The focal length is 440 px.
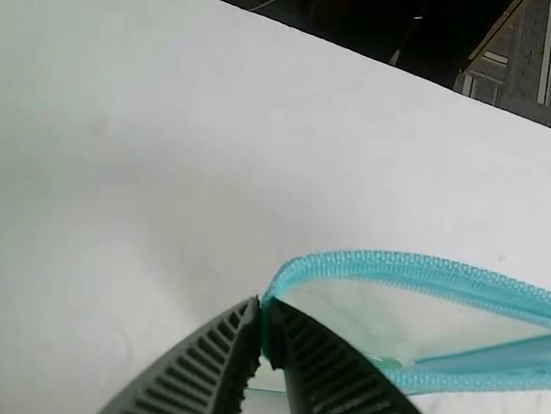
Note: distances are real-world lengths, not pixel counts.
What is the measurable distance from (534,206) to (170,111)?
30.5cm

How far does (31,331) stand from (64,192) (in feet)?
0.31

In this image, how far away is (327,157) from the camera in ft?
1.14

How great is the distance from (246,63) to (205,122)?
0.213 feet

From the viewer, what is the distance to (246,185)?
332 mm

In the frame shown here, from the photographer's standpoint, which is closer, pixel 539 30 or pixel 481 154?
pixel 481 154

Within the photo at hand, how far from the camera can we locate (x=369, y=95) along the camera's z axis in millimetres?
370

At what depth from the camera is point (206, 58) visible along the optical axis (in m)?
0.36

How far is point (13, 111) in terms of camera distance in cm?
33.1

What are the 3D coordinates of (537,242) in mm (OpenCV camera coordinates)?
(212, 29, 350)

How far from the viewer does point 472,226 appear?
347 mm

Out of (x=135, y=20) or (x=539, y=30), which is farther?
(x=539, y=30)

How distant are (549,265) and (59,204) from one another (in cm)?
37.5

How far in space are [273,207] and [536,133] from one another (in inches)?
9.65

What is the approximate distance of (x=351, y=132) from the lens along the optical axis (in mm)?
357

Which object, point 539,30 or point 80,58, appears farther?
point 539,30

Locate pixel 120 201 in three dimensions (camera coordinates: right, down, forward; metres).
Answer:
(-0.111, -0.004, 0.317)

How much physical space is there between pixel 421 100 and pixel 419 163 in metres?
0.06

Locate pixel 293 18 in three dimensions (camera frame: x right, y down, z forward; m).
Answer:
(0.048, -0.503, 1.186)

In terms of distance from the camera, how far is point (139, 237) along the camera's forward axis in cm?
31.0

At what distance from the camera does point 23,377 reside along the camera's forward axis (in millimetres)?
274
